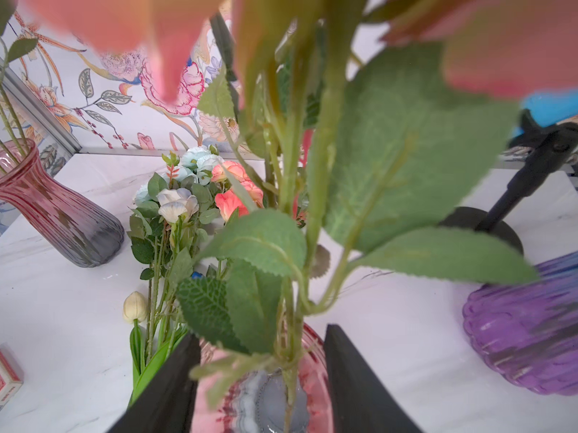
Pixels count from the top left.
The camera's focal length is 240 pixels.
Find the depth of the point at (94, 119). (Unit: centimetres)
58.8 cm

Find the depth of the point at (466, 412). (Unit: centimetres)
29.5 cm

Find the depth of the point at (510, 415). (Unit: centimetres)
29.3 cm

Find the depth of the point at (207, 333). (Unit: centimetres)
9.4 cm

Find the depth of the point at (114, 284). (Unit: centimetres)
40.9 cm

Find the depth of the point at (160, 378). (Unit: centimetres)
6.6 cm

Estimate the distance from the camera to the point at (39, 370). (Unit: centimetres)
34.0 cm

